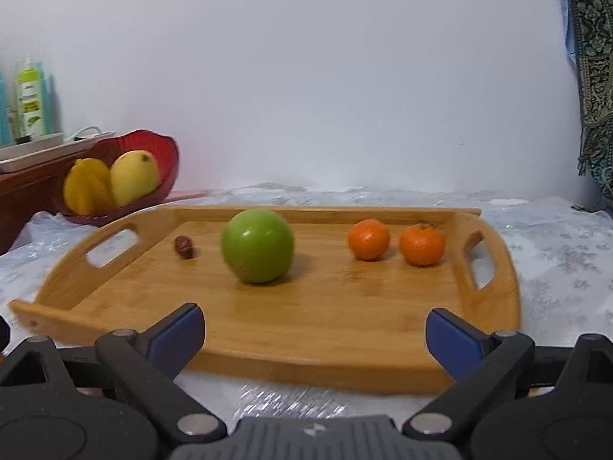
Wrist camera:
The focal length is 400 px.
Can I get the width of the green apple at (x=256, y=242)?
5.6 cm.

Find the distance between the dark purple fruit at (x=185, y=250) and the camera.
35.9 cm.

